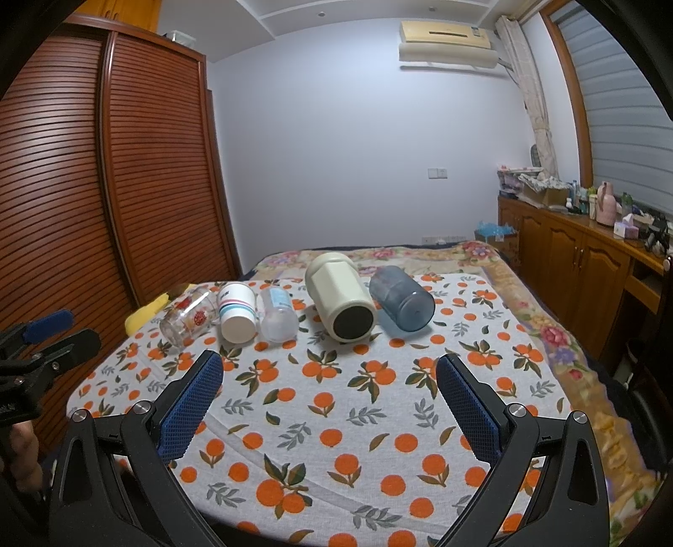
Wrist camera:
Give me the range from the camera to the point at <243, 217>.
Answer: 2.43 m
Give me the range from the camera to the flowered bed cover at <421, 256>.
Answer: 1.36 m
Give me the range from the camera to the point at <405, 229>.
Answer: 2.23 m
Give me the range from the camera to the point at <243, 167>.
Answer: 2.22 m
Give me the range from the camera to the point at <170, 158>.
Answer: 0.94 m
Give me the range from the camera to the point at <388, 159>.
Answer: 2.01 m
please estimate depth for the point at <344, 455>
Answer: 0.19 m
